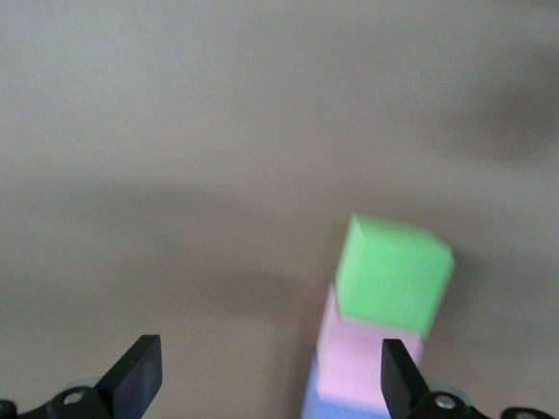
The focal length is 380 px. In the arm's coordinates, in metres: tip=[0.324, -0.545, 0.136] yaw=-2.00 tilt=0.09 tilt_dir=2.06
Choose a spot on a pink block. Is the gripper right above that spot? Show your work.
Pink block: pixel (349, 347)
Going straight down, the gripper lands at: (292, 263)
Gap right in the picture ≈ 0.041 m
Gap up in the picture ≈ -0.043 m
Picture right, in the arm's axes = (cos(yaw), sin(yaw)) = (cos(-2.00), sin(-2.00)) = (-0.416, -0.909)
Picture up, in the arm's axes = (-sin(yaw), cos(yaw)) = (0.909, -0.416)
Move = gap right · picture right + gap up · picture up = 0.041 · (-0.416, -0.909) + (-0.043) · (0.909, -0.416) = (-0.056, -0.019) m
Goal = tip + move = (0.324, -0.545) + (-0.056, -0.019) = (0.268, -0.564) m
Distance to move = √((-0.056)² + (-0.019)²) = 0.059 m
Lined up (within 0.02 m)? 0.059 ≥ 0.02, so no
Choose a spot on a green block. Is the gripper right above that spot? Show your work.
Green block: pixel (396, 268)
Going straight down, the gripper lands at: (292, 263)
Gap right in the picture ≈ 0.070 m
Gap up in the picture ≈ 0.015 m
Picture right, in the arm's axes = (cos(yaw), sin(yaw)) = (cos(-2.00), sin(-2.00)) = (-0.416, -0.909)
Picture up, in the arm's axes = (-sin(yaw), cos(yaw)) = (0.909, -0.416)
Move = gap right · picture right + gap up · picture up = 0.070 · (-0.416, -0.909) + 0.015 · (0.909, -0.416) = (-0.015, -0.070) m
Goal = tip + move = (0.324, -0.545) + (-0.015, -0.070) = (0.309, -0.615) m
Distance to move = √((-0.015)² + (-0.070)²) = 0.072 m
Lined up (within 0.02 m)? 0.072 ≥ 0.02, so no
